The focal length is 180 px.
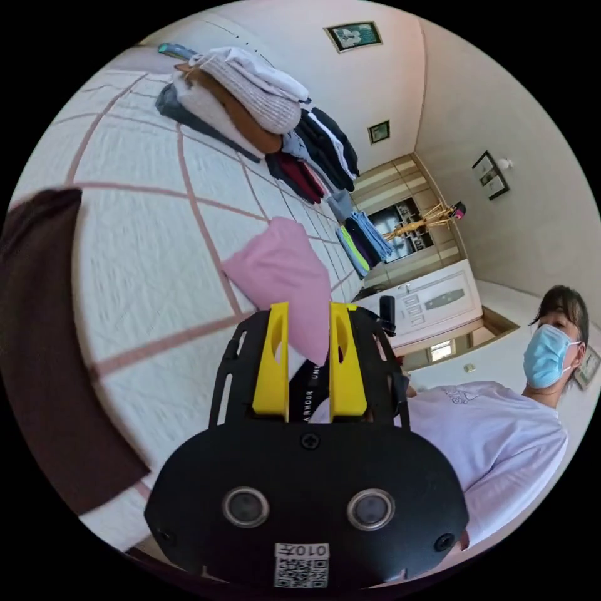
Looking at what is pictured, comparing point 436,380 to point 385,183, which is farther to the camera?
point 385,183

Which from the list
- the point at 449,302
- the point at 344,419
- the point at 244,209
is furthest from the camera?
the point at 449,302

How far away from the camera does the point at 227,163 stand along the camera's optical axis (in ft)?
1.102

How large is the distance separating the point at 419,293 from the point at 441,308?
1.501 ft

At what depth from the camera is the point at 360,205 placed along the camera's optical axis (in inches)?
151.30

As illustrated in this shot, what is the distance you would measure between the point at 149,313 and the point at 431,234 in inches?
188.95

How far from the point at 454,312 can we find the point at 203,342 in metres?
3.266

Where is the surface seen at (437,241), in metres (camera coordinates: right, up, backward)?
(3.193, 1.523, -3.247)

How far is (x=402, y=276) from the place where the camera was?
3.779 metres

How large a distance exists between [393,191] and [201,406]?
4.892 meters

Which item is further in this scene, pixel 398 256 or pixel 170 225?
pixel 398 256

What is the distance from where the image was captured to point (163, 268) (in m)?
0.158

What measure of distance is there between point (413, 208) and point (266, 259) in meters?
4.716

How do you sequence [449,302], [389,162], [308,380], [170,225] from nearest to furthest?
[170,225], [308,380], [449,302], [389,162]

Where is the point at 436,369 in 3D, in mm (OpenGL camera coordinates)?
(1493, -699, -1545)

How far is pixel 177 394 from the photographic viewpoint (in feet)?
0.424

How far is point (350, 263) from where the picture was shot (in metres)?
1.224

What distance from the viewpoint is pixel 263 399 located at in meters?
0.066

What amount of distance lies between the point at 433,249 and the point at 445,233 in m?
0.512

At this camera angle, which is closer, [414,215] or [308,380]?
[308,380]

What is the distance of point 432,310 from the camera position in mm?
2367

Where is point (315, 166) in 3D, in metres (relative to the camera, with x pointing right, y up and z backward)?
(0.054, 0.561, -0.568)

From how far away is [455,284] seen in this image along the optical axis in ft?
6.999
